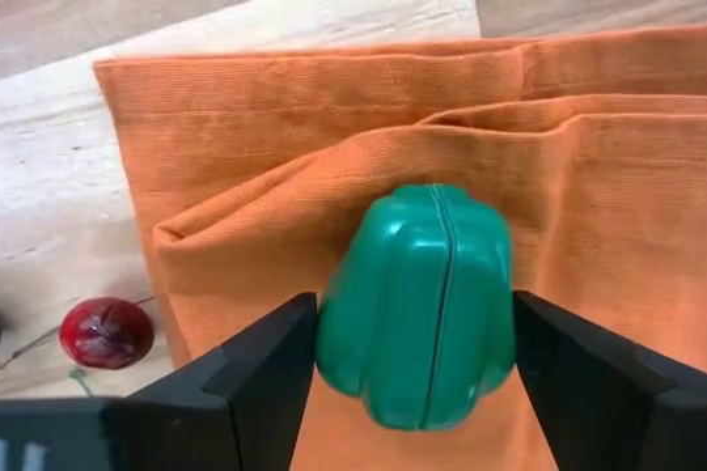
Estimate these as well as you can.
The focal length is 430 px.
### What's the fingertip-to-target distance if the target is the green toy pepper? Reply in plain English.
The gap is 2.6 centimeters.

